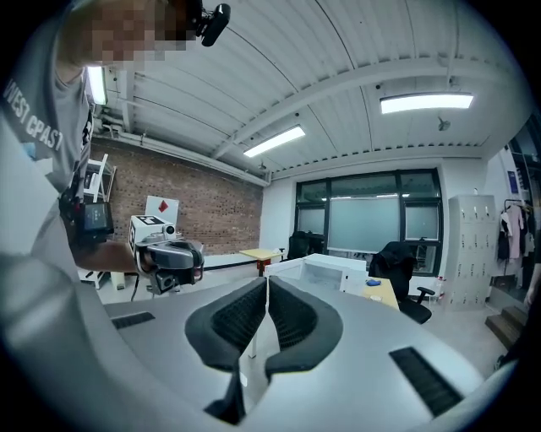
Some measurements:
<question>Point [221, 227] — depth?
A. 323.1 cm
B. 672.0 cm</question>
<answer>A.</answer>
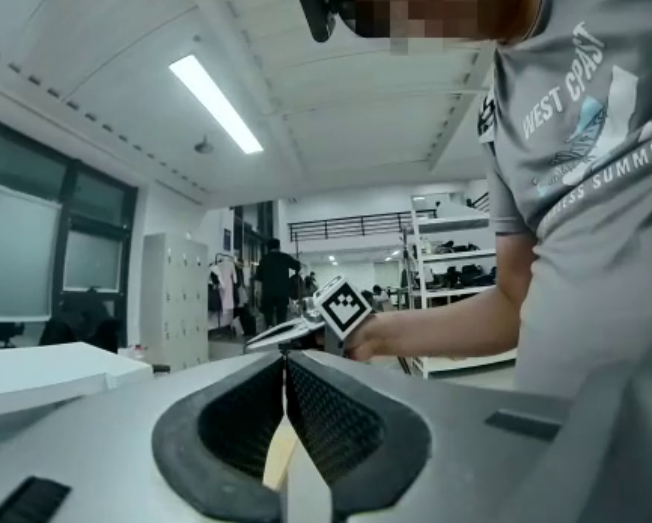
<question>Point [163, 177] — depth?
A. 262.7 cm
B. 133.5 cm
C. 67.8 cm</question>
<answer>A.</answer>
